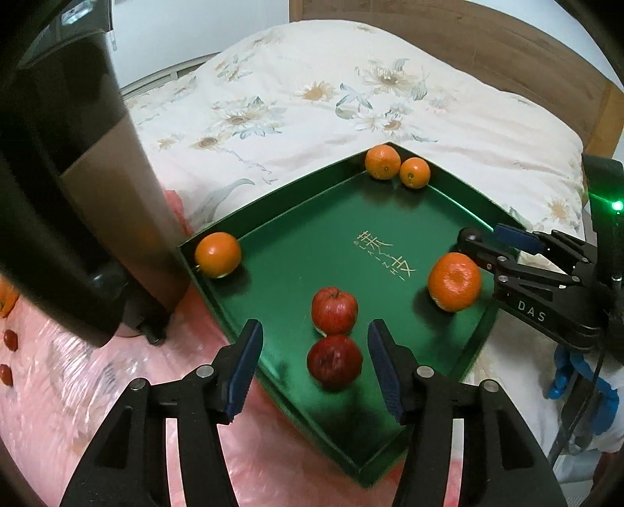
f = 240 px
> What's the depth to the spot at [255, 112]? Report lengths in mm. Answer in JSON.
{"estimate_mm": 409}
> Which is more close to camera, the spot at [208, 254] or the spot at [433, 157]? Answer in JSON.
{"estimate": "spot at [208, 254]"}
> What's the distance from my viewpoint to the spot at [308, 322]? Report lengths in mm. Answer in JSON.
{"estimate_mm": 173}
